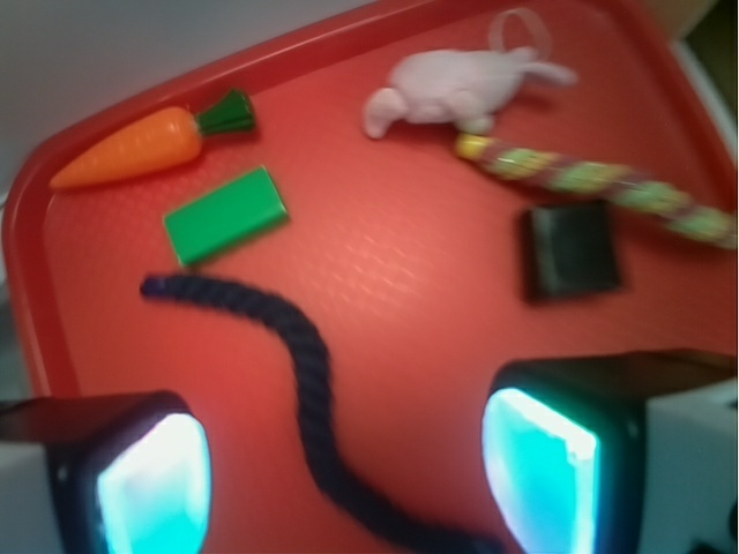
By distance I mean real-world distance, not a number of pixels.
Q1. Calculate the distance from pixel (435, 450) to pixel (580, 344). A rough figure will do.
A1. I'd say 0.09 m.

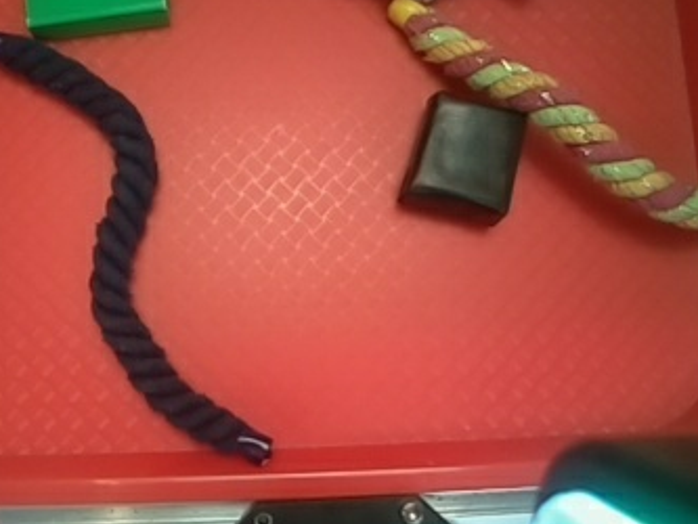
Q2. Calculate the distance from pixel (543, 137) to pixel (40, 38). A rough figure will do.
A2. I'd say 0.22 m.

